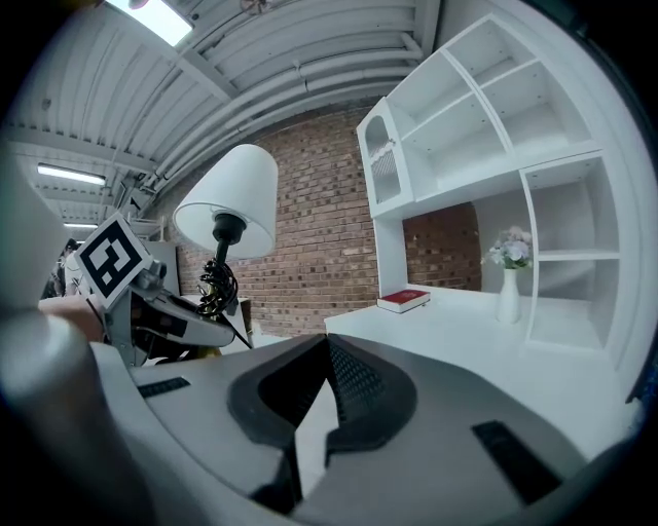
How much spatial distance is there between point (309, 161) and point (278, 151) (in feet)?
1.22

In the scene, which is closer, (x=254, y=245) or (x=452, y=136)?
(x=254, y=245)

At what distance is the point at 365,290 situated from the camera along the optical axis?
112.3cm

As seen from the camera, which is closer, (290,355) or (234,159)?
(290,355)

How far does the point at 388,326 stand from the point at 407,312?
0.528 feet

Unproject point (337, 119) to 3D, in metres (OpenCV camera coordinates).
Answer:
(0.076, -1.261, 1.102)

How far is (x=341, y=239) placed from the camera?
1150mm

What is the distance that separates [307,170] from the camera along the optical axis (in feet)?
3.90

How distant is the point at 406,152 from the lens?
0.59m

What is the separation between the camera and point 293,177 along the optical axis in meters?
1.22

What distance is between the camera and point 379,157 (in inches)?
28.08

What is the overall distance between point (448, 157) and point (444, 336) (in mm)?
819

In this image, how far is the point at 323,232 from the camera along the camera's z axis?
1.18 meters

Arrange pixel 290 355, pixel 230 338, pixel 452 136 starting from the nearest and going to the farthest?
pixel 290 355
pixel 230 338
pixel 452 136

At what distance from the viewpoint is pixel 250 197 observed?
7.01 inches

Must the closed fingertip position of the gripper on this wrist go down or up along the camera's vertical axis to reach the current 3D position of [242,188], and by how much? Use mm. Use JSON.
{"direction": "up", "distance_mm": 145}

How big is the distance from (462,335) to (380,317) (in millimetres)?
353

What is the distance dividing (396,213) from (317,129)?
3.606ft

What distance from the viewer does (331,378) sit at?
0.10 meters

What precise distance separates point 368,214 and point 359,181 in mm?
269

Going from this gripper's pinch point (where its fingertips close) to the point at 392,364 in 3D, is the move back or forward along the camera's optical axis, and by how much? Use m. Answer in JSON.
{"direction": "back", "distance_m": 0.043}

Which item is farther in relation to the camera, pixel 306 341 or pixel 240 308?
pixel 240 308

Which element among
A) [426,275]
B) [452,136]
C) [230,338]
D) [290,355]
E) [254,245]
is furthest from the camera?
[426,275]

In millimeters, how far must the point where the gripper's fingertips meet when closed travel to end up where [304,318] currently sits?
1245

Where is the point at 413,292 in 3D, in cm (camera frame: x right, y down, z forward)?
(49.2, 18.1, 83.1)

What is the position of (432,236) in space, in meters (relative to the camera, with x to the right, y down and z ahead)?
(0.732, -0.173, 0.982)

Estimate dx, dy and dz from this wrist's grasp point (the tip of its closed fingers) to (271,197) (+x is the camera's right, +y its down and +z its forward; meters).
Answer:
(-0.078, -0.147, 0.107)
